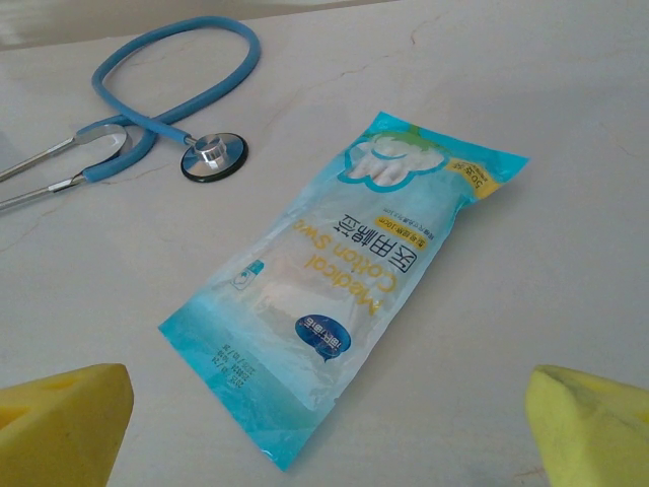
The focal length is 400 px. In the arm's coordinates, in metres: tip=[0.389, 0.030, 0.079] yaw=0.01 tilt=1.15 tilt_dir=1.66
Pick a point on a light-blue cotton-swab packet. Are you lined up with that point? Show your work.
Light-blue cotton-swab packet: pixel (345, 284)
Spot straight below the gripper: (355, 448)
Error right in the image ≈ -0.001 m
Error up in the image ≈ 0.062 m
Image right, in the arm's axes = (cos(yaw), sin(yaw)) = (cos(0.01), sin(0.01)) = (1.000, 0.010)
Image up, in the arm's axes = (-sin(yaw), cos(yaw)) = (-0.010, 1.000)
Move = error right × image right + error up × image up = -0.001 × (1.000, 0.010) + 0.062 × (-0.010, 1.000) = (-0.002, 0.062) m
Goal = tip + move = (0.389, 0.030) + (-0.002, 0.062) = (0.387, 0.092) m
Distance to move = √((-0.002)² + 0.062²) = 0.062 m
Lined up (within 0.02 m)? 0.062 ≥ 0.02, so no
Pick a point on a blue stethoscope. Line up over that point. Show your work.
Blue stethoscope: pixel (208, 98)
Spot straight below the gripper: (355, 448)
Error right in the image ≈ -0.104 m
Error up in the image ≈ 0.244 m
Image right, in the arm's axes = (cos(yaw), sin(yaw)) = (cos(0.01), sin(0.01)) = (1.000, 0.010)
Image up, in the arm's axes = (-sin(yaw), cos(yaw)) = (-0.010, 1.000)
Move = error right × image right + error up × image up = -0.104 × (1.000, 0.010) + 0.244 × (-0.010, 1.000) = (-0.106, 0.243) m
Goal = tip + move = (0.389, 0.030) + (-0.106, 0.243) = (0.283, 0.273) m
Distance to move = √((-0.106)² + 0.243²) = 0.265 m
Already lined up (within 0.02 m)? 0.265 ≥ 0.02, so no
